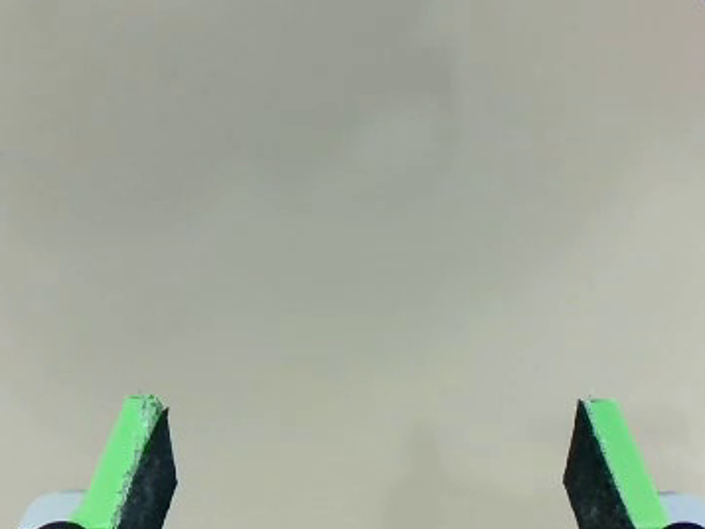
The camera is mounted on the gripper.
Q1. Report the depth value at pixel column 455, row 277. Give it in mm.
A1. The estimated depth of pixel column 455, row 277 from the camera is 394 mm.

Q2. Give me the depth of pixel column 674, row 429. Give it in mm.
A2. The distance from the camera to pixel column 674, row 429 is 403 mm.

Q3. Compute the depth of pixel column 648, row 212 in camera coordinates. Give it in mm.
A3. Measured from the camera, pixel column 648, row 212 is 424 mm away.

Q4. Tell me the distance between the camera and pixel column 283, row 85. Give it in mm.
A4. The range from the camera to pixel column 283, row 85 is 396 mm.

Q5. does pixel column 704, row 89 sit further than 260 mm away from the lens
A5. Yes

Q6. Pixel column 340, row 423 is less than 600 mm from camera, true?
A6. Yes

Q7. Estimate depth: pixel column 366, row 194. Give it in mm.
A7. The distance from the camera to pixel column 366, row 194 comes out to 393 mm.

